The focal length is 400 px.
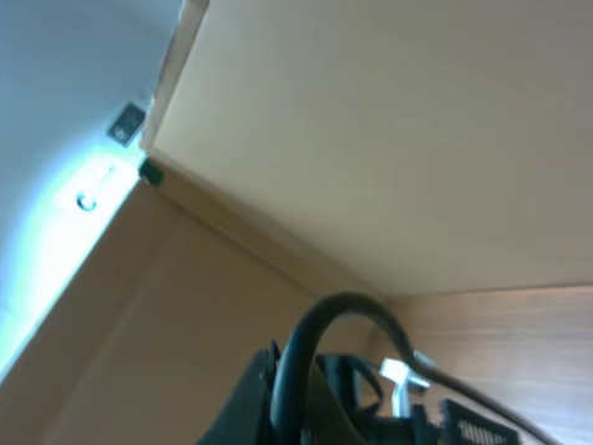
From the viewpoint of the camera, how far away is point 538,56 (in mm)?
415

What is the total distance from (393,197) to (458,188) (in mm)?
128

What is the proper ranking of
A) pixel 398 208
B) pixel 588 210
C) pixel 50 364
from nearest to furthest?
pixel 588 210
pixel 398 208
pixel 50 364

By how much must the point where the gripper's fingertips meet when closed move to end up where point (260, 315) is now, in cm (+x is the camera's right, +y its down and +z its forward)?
(-9.9, 22.4, 101.6)

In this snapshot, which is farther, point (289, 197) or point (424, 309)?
point (424, 309)

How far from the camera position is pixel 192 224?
3.617 feet

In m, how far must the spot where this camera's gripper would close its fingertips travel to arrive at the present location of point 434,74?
0.477

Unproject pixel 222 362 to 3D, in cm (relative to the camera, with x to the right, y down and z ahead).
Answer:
(-19.4, 36.8, 104.4)

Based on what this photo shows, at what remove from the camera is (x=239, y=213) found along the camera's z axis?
3.712 feet

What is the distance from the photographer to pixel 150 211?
3.493 ft

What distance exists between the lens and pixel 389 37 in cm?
47.1

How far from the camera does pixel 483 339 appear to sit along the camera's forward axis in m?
0.837

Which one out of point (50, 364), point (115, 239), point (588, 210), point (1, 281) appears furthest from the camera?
point (1, 281)

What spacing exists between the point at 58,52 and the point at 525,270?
191.8 cm

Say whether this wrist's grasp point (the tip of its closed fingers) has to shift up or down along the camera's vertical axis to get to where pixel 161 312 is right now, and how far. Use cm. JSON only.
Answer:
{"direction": "down", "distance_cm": 19.5}

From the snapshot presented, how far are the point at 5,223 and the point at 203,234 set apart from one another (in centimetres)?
92.3

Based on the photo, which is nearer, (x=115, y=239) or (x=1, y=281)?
(x=115, y=239)

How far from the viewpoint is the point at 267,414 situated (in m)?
0.067

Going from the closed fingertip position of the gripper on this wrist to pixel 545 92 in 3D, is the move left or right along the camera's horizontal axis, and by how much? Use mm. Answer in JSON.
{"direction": "right", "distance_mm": 276}

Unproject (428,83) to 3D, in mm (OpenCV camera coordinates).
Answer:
(163, -173, 500)

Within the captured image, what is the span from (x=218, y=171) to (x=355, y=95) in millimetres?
479

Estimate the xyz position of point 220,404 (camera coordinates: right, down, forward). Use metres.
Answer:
(-0.195, 0.466, 1.017)

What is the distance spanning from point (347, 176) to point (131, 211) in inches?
24.12

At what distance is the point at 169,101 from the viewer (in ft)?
2.618

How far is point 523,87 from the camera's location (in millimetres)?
450

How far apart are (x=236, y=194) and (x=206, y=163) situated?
0.120m

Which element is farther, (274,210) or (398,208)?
(274,210)
